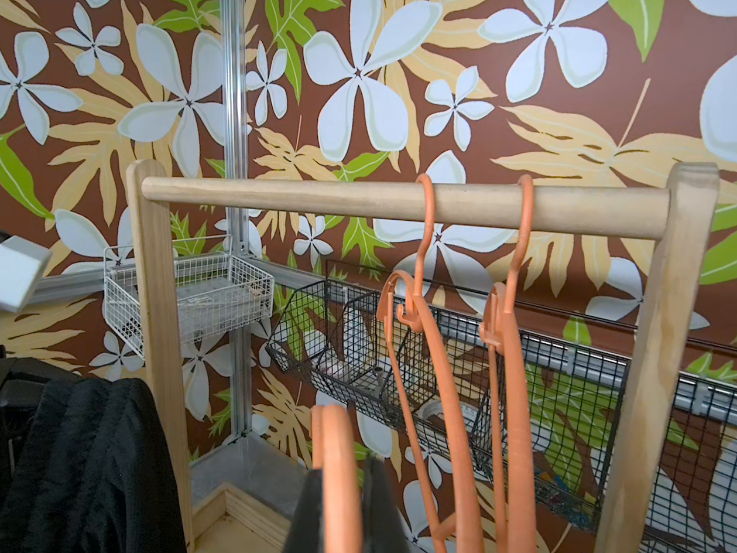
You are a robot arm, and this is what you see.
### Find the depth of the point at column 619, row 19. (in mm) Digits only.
430

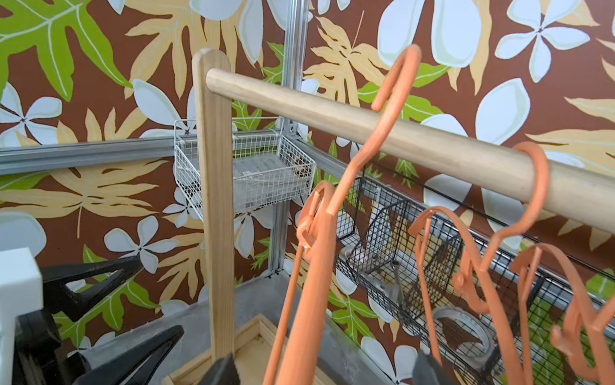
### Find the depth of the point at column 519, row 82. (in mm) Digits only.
389

